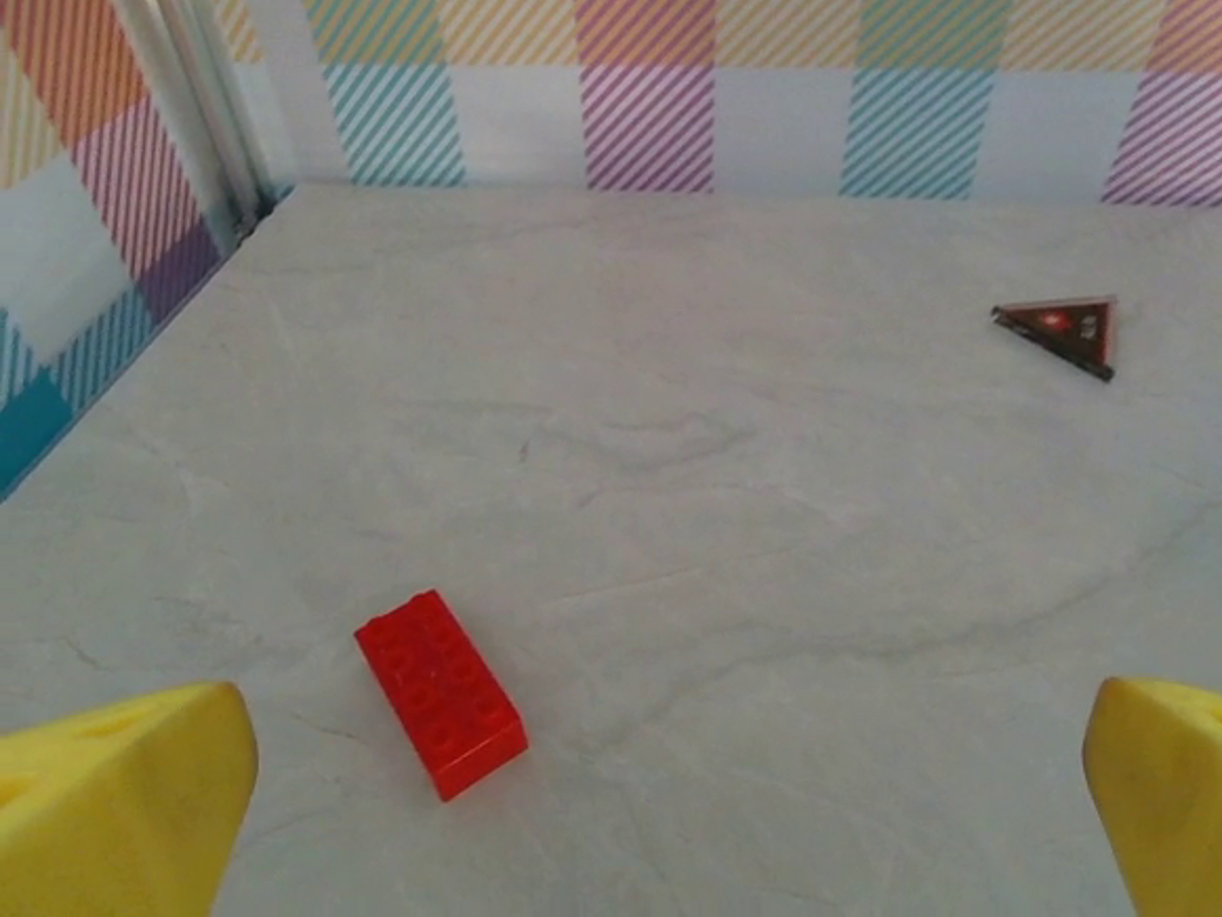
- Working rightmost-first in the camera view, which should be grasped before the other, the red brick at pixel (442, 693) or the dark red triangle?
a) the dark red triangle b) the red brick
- a
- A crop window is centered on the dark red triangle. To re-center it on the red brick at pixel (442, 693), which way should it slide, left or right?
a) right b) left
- b
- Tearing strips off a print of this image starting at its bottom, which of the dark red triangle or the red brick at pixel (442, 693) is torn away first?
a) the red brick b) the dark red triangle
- a
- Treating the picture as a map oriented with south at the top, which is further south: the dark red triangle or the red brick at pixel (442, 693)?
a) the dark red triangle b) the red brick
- a
